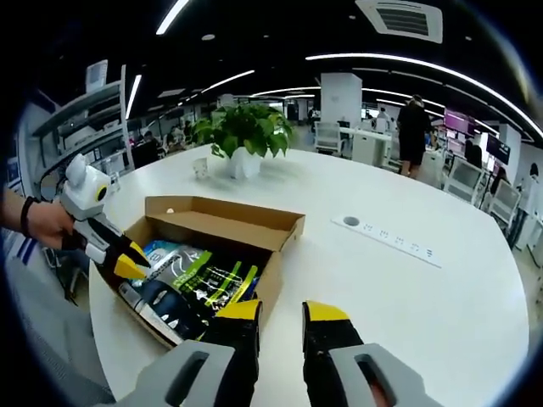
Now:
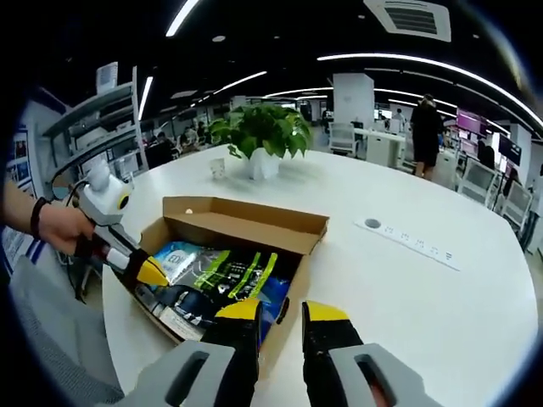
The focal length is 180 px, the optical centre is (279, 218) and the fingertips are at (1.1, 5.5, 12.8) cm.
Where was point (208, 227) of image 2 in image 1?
[187, 226]
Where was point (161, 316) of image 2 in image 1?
[142, 313]
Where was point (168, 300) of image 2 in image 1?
[147, 296]
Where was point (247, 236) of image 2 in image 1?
[223, 234]
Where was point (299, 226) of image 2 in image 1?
[275, 224]
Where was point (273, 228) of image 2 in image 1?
[250, 226]
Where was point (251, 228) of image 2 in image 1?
[228, 226]
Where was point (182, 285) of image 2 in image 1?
[161, 282]
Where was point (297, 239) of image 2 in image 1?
[270, 236]
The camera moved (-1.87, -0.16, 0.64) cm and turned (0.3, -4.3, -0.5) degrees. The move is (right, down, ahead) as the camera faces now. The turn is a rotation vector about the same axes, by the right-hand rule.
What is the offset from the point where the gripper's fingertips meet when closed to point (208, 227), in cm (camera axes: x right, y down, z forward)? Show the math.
Match in image 1: (187, 226)
Lens distortion: small
Corrected for the turn = (187, 226) rotated by (-0.3, 4.3, 0.5) degrees = (203, 226)
Parallax in x = 203 - 208 = -5 px, too small to triangulate
Depth ≈ 26.3 cm
Right of the camera ≈ -11.1 cm
Down from the camera ≈ 1.5 cm
Offset = (right, down, depth) - fingertips = (-11.1, 1.5, 26.3) - (1.1, 5.5, 12.8) = (-12.2, -4.0, 13.5) cm
Between the fingers? no
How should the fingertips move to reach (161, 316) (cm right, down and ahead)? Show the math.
Match in image 1: (142, 313)
Lens distortion: too large to triangulate
Depth ≈ 15.2 cm
Right of the camera ≈ -13.7 cm
Down from the camera ≈ 11.4 cm
Offset = (right, down, depth) - fingertips = (-13.7, 11.4, 15.2) - (1.1, 5.5, 12.8) = (-14.8, 5.9, 2.4) cm
Between the fingers? no
